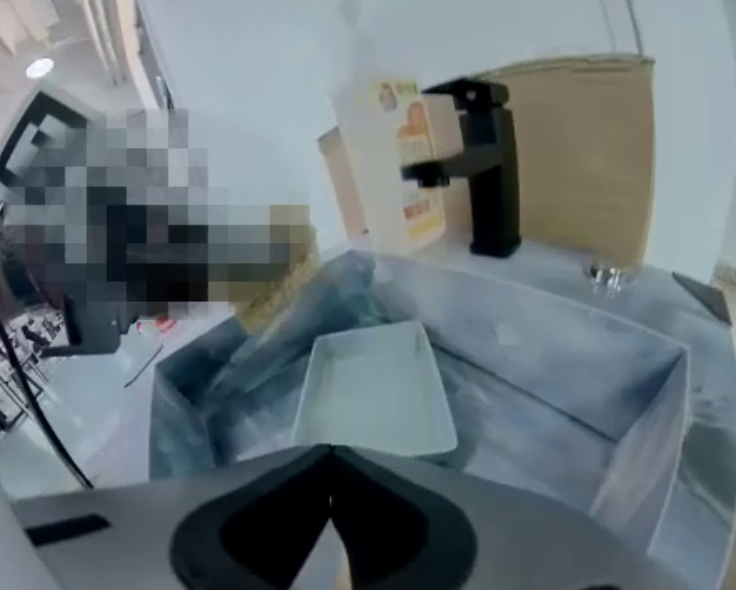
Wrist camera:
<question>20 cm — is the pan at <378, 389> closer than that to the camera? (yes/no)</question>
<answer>No.</answer>
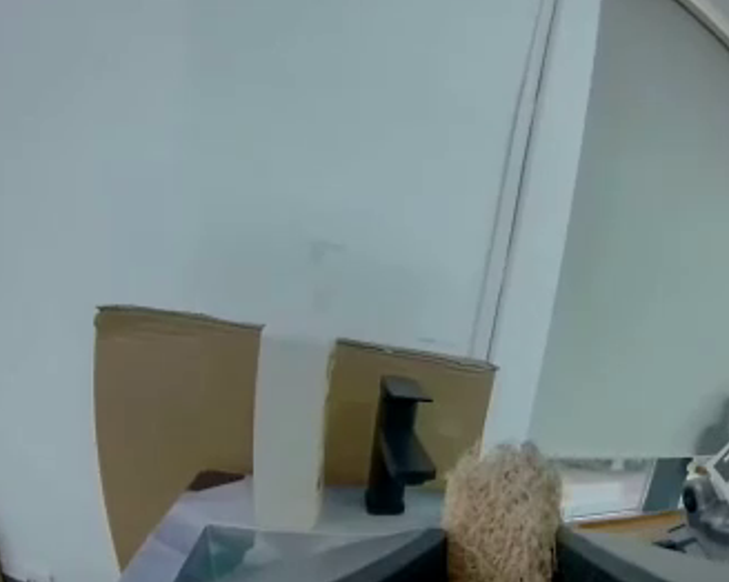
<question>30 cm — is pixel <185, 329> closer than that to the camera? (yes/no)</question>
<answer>No.</answer>
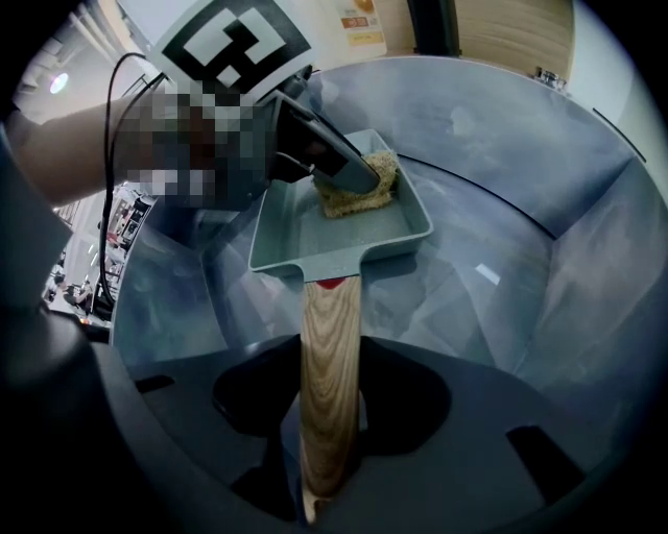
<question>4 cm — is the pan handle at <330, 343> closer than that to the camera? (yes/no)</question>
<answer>No.</answer>
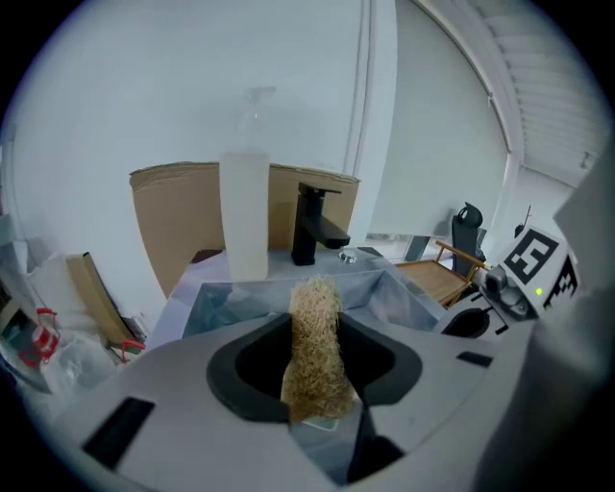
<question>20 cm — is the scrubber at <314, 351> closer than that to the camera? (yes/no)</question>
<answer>Yes.</answer>
